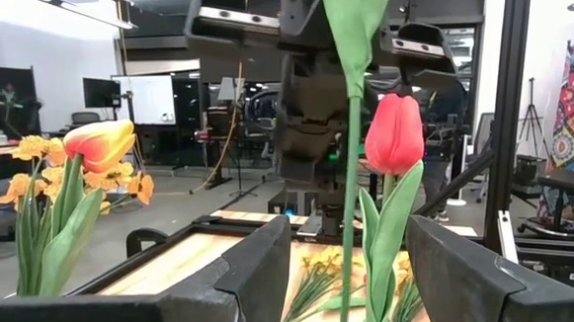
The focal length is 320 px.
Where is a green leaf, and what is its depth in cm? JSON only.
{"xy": [64, 248], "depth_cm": 20.4}
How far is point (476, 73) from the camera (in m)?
4.54
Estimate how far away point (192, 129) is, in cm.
507.5
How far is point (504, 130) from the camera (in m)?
0.65
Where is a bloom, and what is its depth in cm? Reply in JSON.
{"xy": [102, 139], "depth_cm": 21.8}
